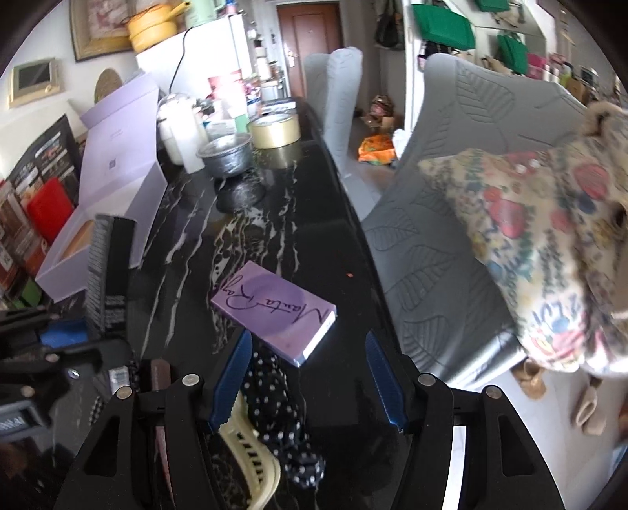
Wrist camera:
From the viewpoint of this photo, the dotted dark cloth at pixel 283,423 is 0.112 metres away.
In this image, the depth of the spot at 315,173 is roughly 0.335 metres.
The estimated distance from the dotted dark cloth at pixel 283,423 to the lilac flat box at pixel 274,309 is 0.082 metres.
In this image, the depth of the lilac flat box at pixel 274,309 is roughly 0.173 metres.
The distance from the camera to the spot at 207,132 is 0.447 metres.
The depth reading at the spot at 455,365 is 0.239 metres.
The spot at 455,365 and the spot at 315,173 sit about 0.323 metres from each other.
